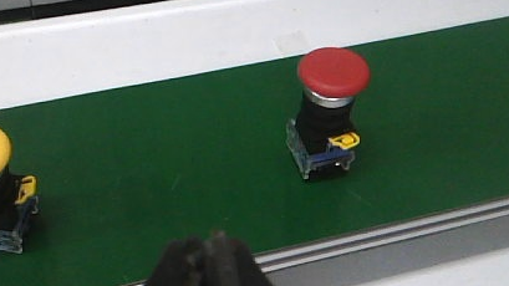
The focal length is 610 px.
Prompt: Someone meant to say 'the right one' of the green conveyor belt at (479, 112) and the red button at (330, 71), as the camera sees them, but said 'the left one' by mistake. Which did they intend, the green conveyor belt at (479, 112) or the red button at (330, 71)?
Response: the green conveyor belt

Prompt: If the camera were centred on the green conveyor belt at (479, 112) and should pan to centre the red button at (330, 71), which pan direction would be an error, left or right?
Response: right

